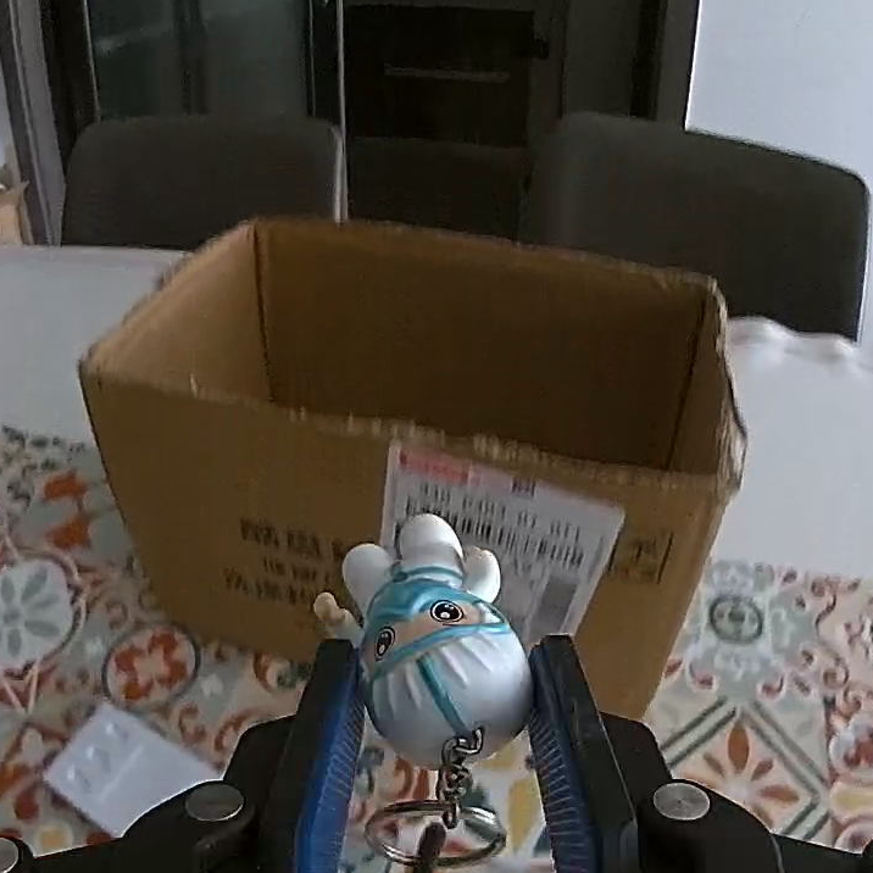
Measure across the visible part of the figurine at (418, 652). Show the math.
Real size ≈ 2.2 cm
Opposite edges: (365, 681), (497, 611)
Size in pixels = √((497 - 365)² + (681 - 611)²) = 149 px
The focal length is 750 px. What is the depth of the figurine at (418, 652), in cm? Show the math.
Distance from the camera = focal length × real size / size in pixels = 750 × 2.2 / 149 = 11.1 cm
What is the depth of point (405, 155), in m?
2.869
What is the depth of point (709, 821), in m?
0.069
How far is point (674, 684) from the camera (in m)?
0.335
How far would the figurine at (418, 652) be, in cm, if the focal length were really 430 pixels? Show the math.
Distance from the camera = focal length × real size / size in pixels = 430 × 2.2 / 149 = 6.3 cm
